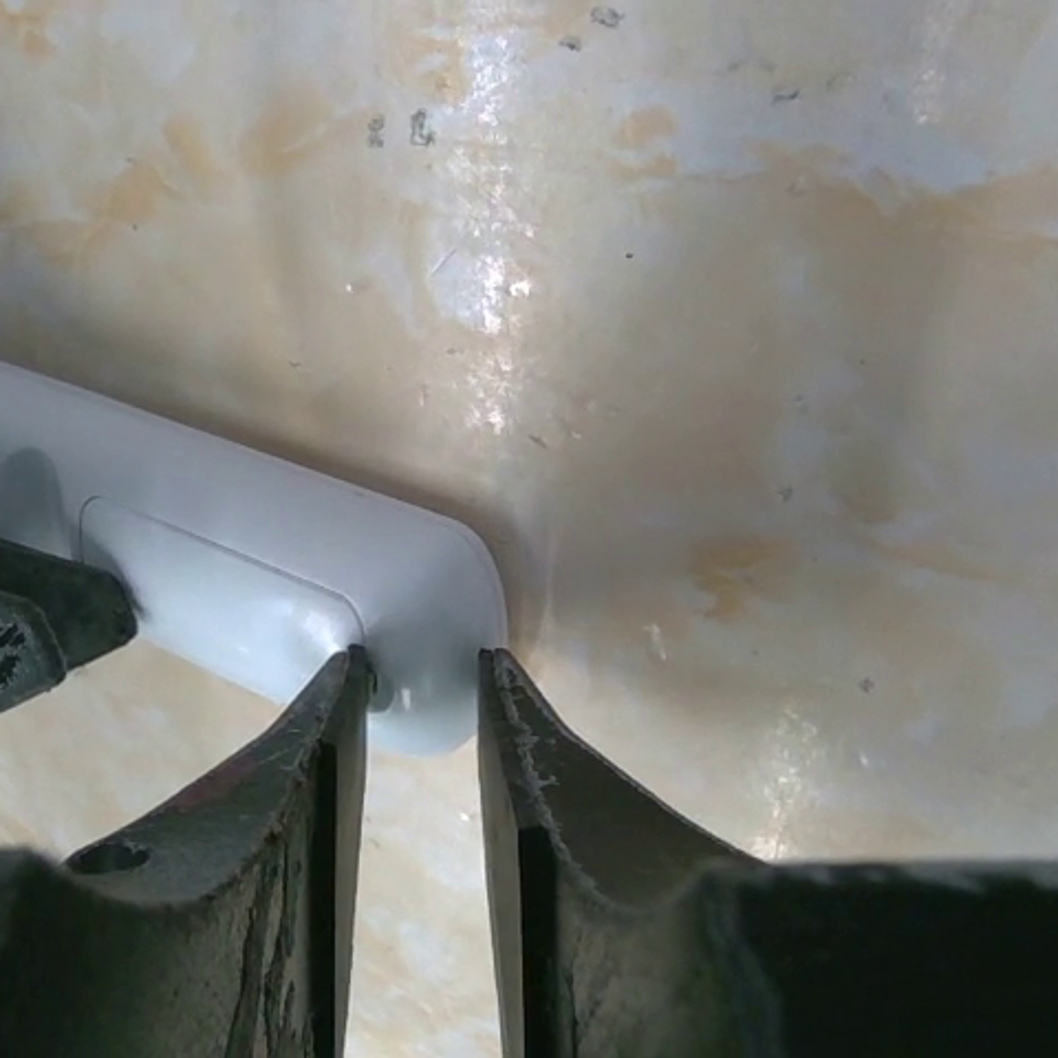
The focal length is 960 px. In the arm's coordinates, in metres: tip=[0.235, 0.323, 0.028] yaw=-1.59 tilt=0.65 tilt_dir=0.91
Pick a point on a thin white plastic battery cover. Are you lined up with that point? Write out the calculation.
Thin white plastic battery cover: at (281, 567)
Spot straight below the gripper: (422, 666)
Error right in the image ≈ -0.022 m
Error up in the image ≈ 0.014 m
Image right, in the arm's axes = (cos(yaw), sin(yaw)) = (cos(-1.59), sin(-1.59)) = (-0.019, -1.000)
Image up, in the arm's axes = (-sin(yaw), cos(yaw)) = (1.000, -0.019)
Move = error right × image right + error up × image up = -0.022 × (-0.019, -1.000) + 0.014 × (1.000, -0.019) = (0.014, 0.022) m
Target = tip + move = (0.235, 0.323) + (0.014, 0.022) = (0.249, 0.345) m
Distance to move = √(0.014² + 0.022²) = 0.026 m
Lined up (within 0.02 m)? 0.026 ≥ 0.02, so no
